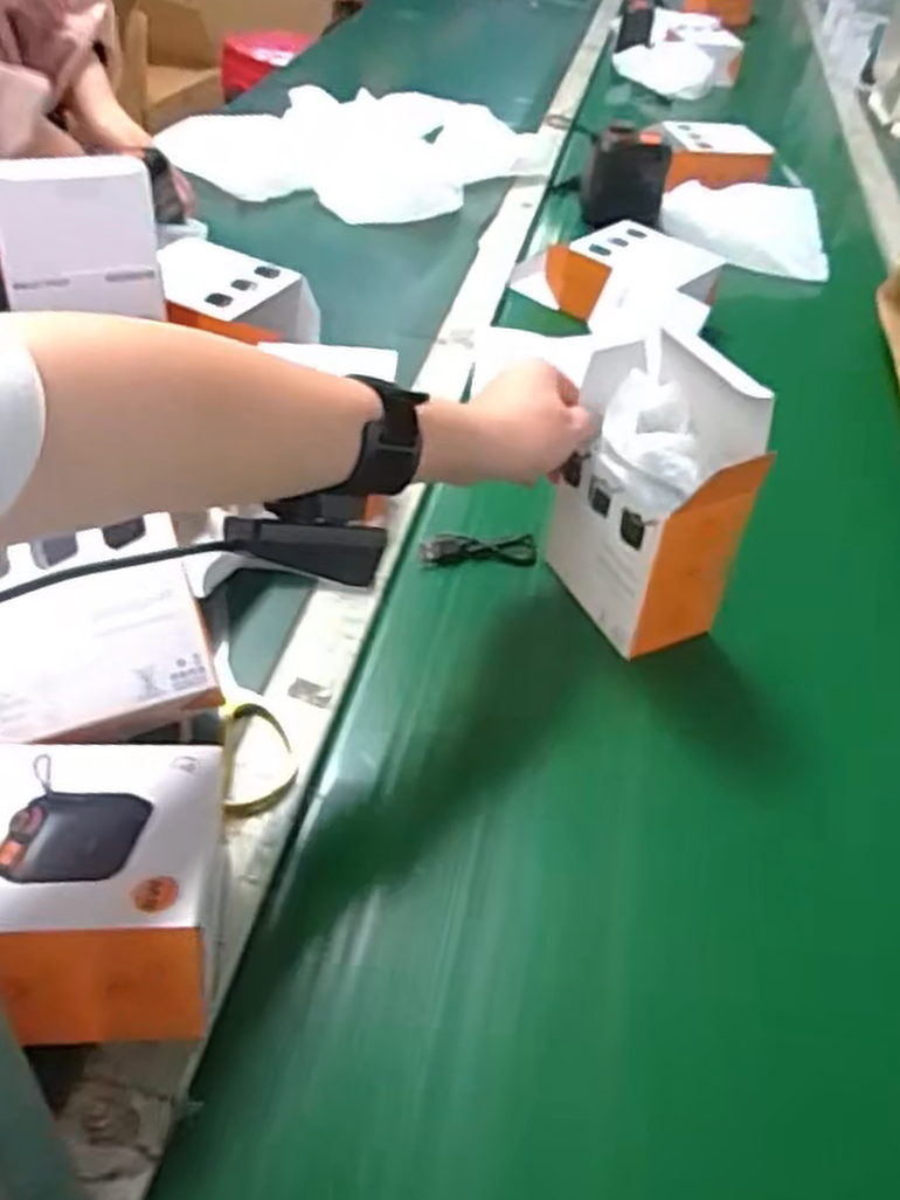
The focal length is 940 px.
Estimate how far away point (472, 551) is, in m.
0.60
